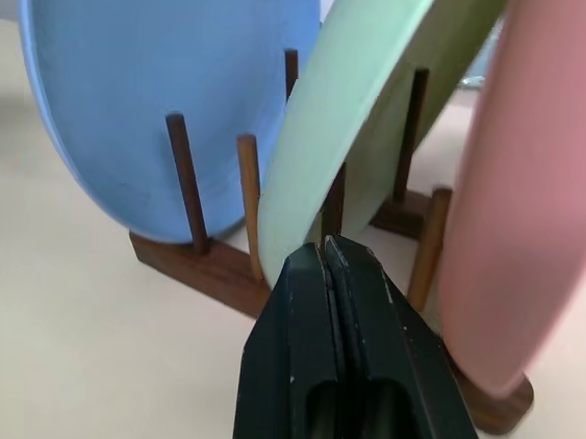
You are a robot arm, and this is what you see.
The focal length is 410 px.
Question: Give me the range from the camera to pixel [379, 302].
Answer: 2.7 inches

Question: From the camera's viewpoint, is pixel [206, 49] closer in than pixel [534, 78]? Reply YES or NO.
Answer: NO

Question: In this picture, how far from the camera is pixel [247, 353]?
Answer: 2.5 inches

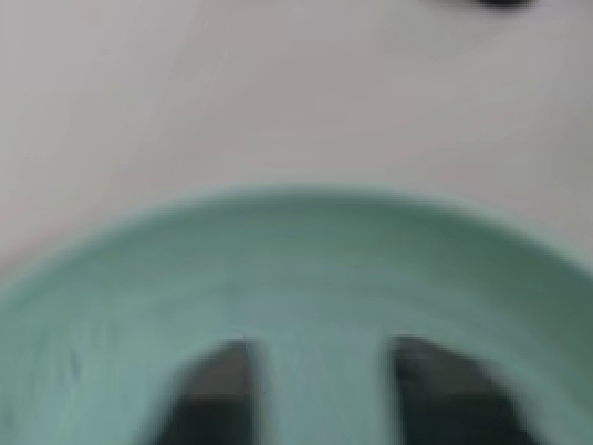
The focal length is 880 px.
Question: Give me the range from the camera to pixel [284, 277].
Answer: 6.9 inches

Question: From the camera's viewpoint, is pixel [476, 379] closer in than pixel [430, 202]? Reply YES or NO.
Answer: YES

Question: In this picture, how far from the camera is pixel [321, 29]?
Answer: 8.2 inches

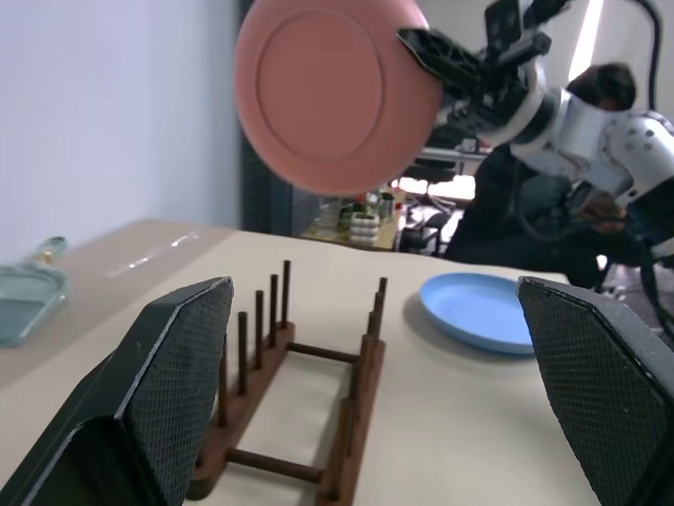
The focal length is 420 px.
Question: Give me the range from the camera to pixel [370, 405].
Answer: 14.4 inches

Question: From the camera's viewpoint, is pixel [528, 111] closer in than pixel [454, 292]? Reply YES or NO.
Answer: YES

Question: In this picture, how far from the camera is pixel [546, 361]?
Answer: 3.5 inches

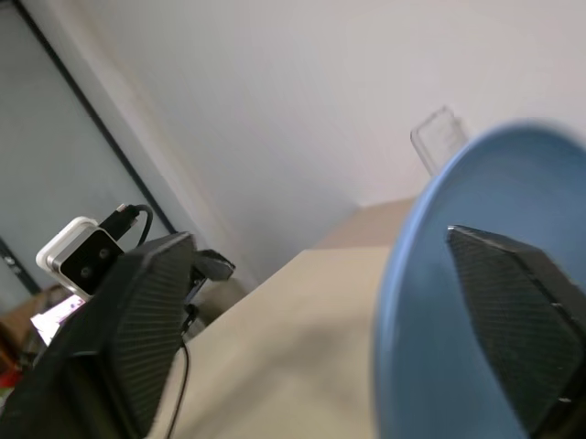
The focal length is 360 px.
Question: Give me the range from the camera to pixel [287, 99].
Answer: 34.3 inches

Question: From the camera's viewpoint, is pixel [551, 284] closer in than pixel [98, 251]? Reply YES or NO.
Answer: YES

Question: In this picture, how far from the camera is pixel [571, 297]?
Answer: 2.5 inches

